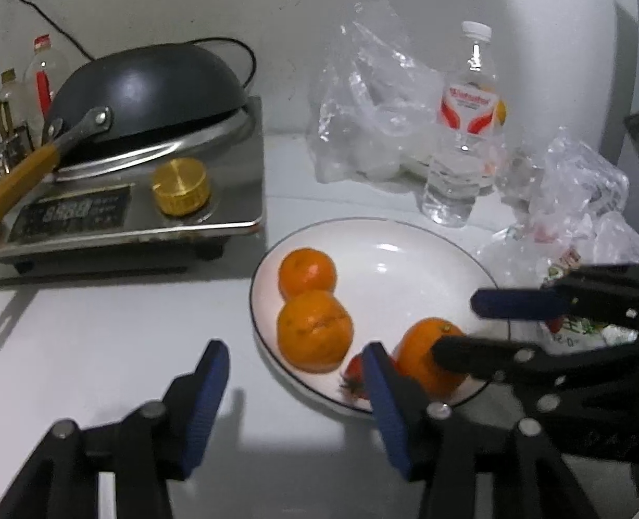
Prompt: I want to know how far the point at (200,246) is from the camera. Report lengths in centimeters. Round it. Answer in JSON.
Response: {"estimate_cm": 25}

Prompt: How far into the scene is the point at (94,367), counting from the camera in centimeters? Round it. Answer in JSON.
Response: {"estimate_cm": 17}

Prompt: Guess how far the point at (415,300) is from the lens. Report lengths in centimeters. Round it. Answer in JSON.
Response: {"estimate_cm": 23}

Prompt: How far into the scene is the point at (134,149), counting from the camera in centimeters? Round it. Answer in JSON.
Response: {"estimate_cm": 24}

Prompt: How far away from the viewer does the point at (370,247) sit in centimeters? Round it. Answer in JSON.
Response: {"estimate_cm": 26}

